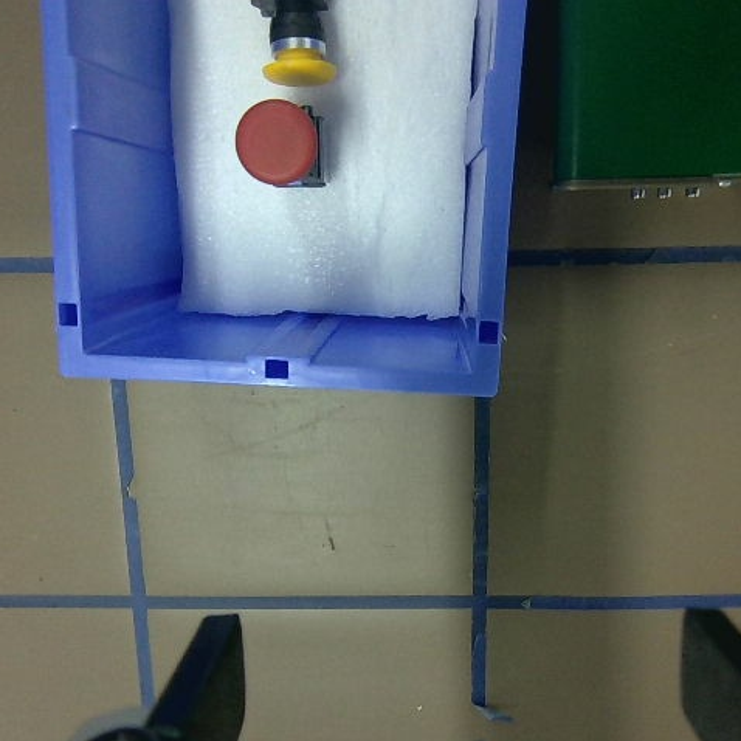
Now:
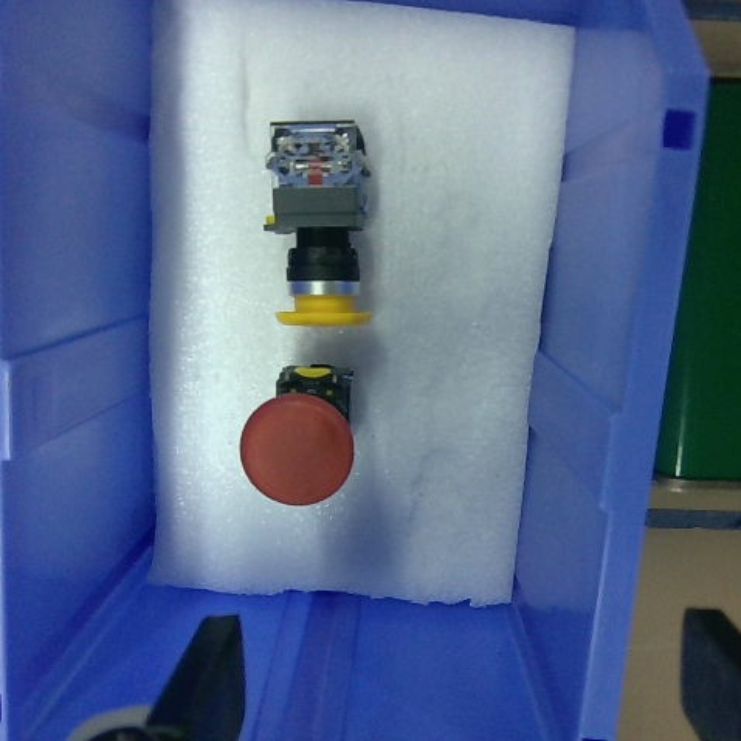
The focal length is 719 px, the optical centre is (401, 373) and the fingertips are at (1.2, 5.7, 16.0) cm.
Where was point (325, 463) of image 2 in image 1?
[296, 148]
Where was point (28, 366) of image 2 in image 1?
[86, 71]
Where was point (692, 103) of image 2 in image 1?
out of view
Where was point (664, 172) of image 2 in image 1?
out of view
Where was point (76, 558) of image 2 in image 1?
[124, 252]
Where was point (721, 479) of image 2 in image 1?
[607, 178]
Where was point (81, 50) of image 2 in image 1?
out of view
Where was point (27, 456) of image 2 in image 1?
[88, 139]
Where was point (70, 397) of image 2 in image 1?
[114, 113]
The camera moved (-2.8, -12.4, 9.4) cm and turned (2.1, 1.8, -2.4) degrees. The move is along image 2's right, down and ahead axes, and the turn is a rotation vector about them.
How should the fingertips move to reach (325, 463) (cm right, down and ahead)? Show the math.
Match in image 1: (296, 148)
Lens distortion: small
With the camera's turn undone = (296, 148) rotated by (-2.1, -1.8, 2.4) degrees = (283, 171)
Shift in y = 171 − 463 = -292 px
Pixels from centre = 171 − 373 = -202 px
Depth = (focal length × move down − pixels from centre × move ahead) ÷ shift = (719 × (-12.4) − (-202) × 9.4) ÷ (-292) = (-8915.6 − (-1898.8)) ÷ (-292) = -7016.8 ÷ (-292) = 24.0 cm
Right of the camera = (x − centre x) × depth ÷ focal length = (325 − 401) × 24.0 ÷ 719 = -2.5 cm
Down from the camera = (y − centre y) × depth ÷ focal length = (463 − 373) × 24.0 ÷ 719 = 3.0 cm
Offset = (right, down, depth) − fingertips = (-2.5, 3.0, 24.0) − (1.2, 5.7, 16.0) = (-3.7, -2.7, 8.0) cm
Between the fingers? no
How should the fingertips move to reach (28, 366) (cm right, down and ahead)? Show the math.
Match in image 1: (86, 71)
Lens distortion: small
With the camera's turn undone = (86, 71) rotated by (-2.1, -1.8, 2.4) degrees = (76, 84)
Shift in y = 84 − 366 = -282 px
Pixels from centre = 84 − 373 = -289 px
Depth = (focal length × move down − pixels from centre × move ahead) ÷ shift = (719 × (-12.4) − (-289) × 9.4) ÷ (-282) = (-8915.6 − (-2716.6)) ÷ (-282) = -6199 ÷ (-282) = 22.0 cm
Right of the camera = (x − centre x) × depth ÷ focal length = (28 − 401) × 22.0 ÷ 719 = -11.4 cm
Down from the camera = (y − centre y) × depth ÷ focal length = (366 − 373) × 22.0 ÷ 719 = -0.2 cm
Offset = (right, down, depth) − fingertips = (-11.4, -0.2, 22.0) − (1.2, 5.7, 16.0) = (-12.6, -5.9, 6.0) cm
Between the fingers? no
